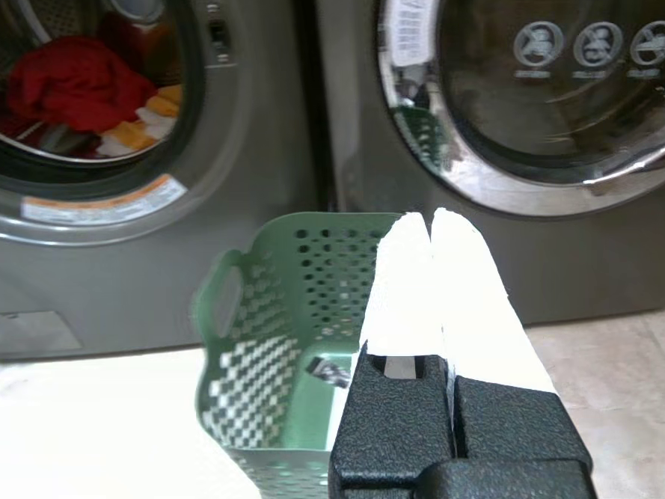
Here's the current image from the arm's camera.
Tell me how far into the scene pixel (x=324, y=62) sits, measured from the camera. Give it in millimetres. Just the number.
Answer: 619
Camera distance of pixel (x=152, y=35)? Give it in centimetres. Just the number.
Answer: 109.7
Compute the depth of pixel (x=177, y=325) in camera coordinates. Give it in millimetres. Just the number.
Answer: 920
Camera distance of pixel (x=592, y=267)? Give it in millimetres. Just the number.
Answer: 810
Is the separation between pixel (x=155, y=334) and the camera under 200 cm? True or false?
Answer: True.
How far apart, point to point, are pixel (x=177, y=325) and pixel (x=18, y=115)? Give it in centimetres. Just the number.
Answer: 49.6
